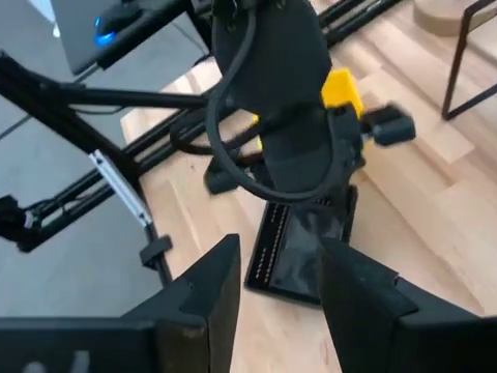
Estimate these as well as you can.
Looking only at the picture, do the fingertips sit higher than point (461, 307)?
yes
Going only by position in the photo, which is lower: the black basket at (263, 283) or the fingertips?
the black basket at (263, 283)
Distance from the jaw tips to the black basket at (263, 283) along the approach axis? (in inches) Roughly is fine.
11
